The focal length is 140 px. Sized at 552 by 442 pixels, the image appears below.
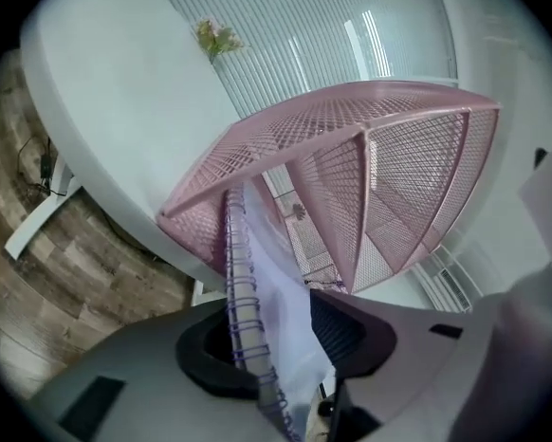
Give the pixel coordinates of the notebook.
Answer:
[266, 278]

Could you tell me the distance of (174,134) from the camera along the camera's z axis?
0.08 meters

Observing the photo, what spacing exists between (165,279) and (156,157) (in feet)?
3.11

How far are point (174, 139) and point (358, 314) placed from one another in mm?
145

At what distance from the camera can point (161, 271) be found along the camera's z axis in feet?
2.29

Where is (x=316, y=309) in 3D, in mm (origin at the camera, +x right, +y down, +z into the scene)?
(26, 58, 83)

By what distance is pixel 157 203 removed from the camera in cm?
5.4

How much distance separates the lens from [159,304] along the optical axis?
0.59 m

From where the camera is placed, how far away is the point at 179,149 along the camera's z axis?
8.1 cm

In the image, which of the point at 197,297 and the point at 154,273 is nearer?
the point at 154,273

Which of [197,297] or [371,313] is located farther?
[197,297]

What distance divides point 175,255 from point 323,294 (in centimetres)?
8.5

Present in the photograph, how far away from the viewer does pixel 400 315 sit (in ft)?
0.13

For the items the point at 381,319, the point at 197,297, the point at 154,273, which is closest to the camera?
the point at 381,319

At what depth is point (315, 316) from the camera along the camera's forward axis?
8.6cm

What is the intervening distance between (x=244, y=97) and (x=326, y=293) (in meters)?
0.65

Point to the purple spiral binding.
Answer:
(246, 344)

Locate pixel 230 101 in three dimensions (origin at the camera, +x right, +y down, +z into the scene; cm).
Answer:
(-17.1, -43.5, 41.7)

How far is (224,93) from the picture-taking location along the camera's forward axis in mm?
365
